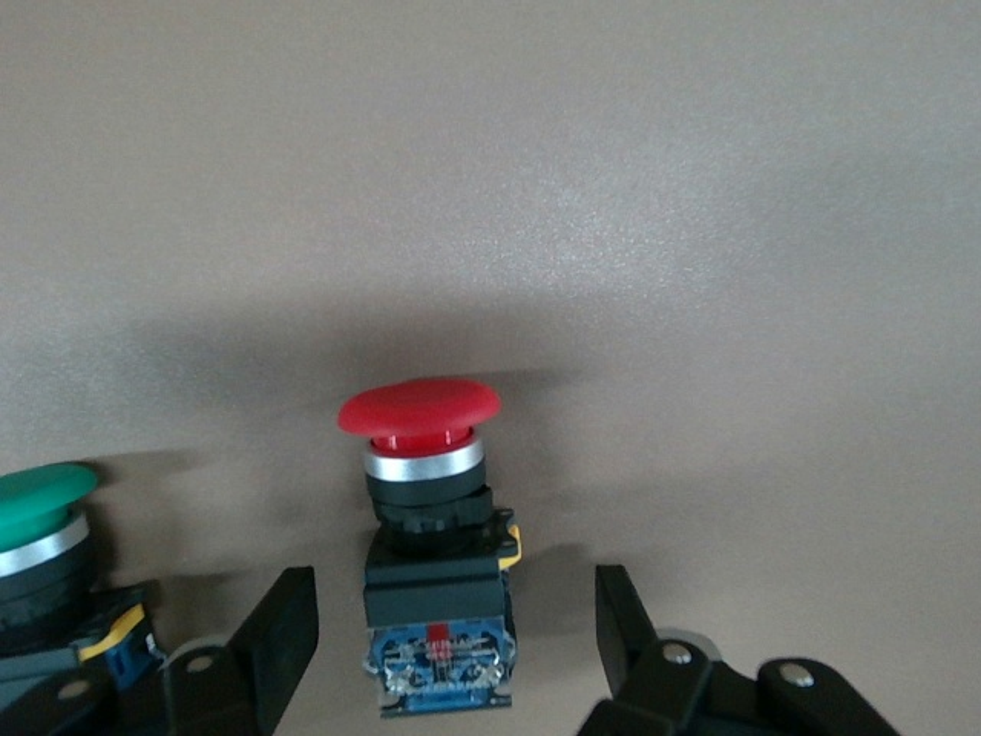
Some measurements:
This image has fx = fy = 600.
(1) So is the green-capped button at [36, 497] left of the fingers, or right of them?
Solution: left
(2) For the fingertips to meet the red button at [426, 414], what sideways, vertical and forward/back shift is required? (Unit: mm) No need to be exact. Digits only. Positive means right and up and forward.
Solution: -5, 52, -17
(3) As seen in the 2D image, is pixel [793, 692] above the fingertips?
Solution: no
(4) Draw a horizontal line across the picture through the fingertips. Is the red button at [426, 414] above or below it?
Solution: above
